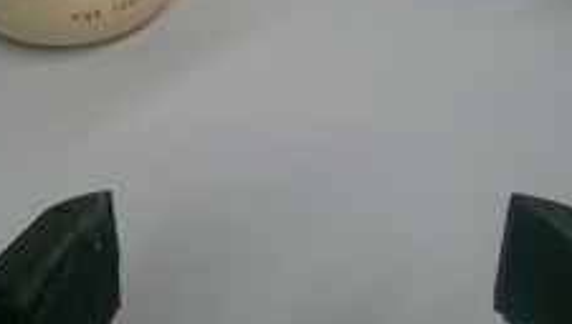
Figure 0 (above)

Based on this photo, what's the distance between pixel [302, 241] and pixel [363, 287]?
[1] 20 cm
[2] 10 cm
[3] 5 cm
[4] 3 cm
4

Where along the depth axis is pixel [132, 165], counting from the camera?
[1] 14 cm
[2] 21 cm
2

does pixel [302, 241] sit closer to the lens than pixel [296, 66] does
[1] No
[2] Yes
2

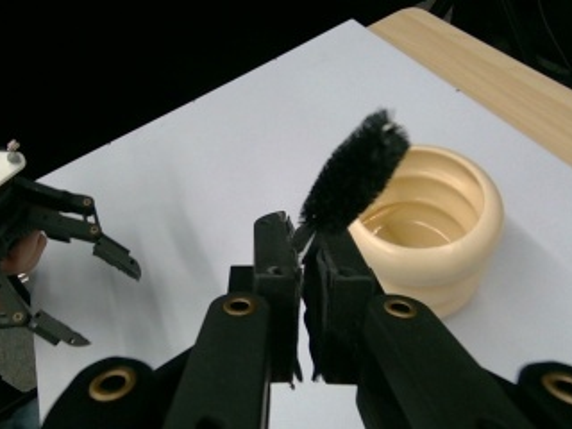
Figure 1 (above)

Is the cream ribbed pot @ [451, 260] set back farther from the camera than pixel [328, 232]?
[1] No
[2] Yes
2

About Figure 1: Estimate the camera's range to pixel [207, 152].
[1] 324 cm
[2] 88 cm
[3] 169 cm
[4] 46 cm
4

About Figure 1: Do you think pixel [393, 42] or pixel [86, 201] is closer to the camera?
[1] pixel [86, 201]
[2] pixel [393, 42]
1

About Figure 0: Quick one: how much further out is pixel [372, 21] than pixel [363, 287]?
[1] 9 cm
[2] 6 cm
1

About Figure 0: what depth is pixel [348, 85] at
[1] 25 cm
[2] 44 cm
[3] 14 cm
1

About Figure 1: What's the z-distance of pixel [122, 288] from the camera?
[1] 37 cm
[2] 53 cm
1

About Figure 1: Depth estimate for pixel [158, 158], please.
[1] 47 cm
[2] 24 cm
1

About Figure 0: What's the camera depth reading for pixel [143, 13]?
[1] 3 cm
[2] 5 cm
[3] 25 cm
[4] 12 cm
3

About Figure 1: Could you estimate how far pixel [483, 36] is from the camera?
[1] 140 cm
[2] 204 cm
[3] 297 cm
1

